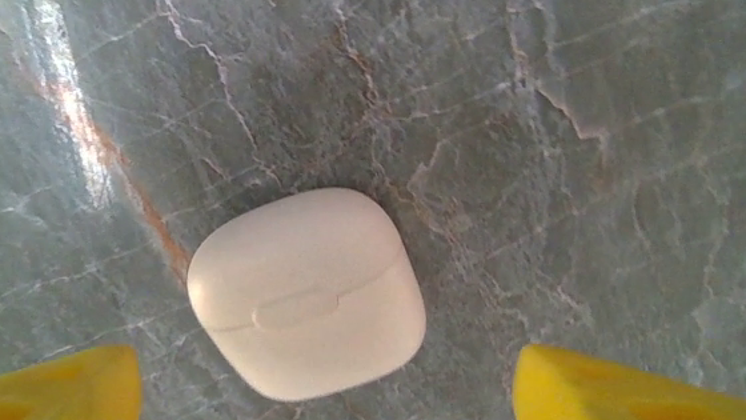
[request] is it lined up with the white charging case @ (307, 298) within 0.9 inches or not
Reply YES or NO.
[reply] YES
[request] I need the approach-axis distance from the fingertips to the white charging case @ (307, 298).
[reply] 9 millimetres forward.
